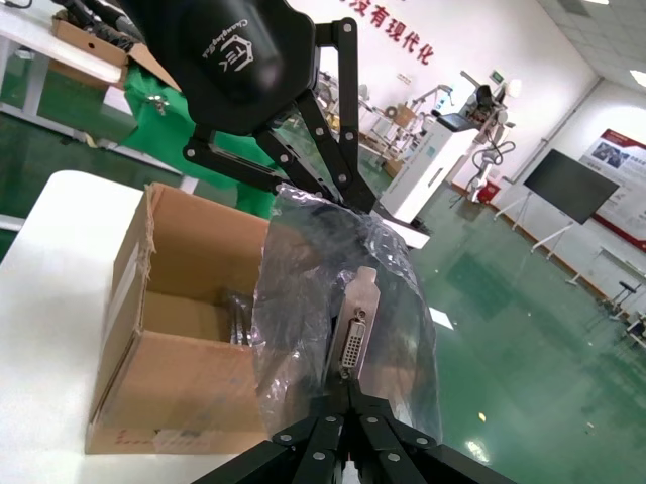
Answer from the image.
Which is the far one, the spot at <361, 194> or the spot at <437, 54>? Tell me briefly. The spot at <437, 54> is further away.
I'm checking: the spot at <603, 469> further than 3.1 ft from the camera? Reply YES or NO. YES
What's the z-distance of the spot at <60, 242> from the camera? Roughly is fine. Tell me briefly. Approximately 2 ft.
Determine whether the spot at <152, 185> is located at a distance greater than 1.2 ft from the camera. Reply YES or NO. YES
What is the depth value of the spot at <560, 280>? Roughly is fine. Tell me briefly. Somewhere near 19 ft.
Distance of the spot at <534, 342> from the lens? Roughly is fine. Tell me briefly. Approximately 11 ft.
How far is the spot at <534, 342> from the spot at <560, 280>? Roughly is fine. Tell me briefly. 9 ft
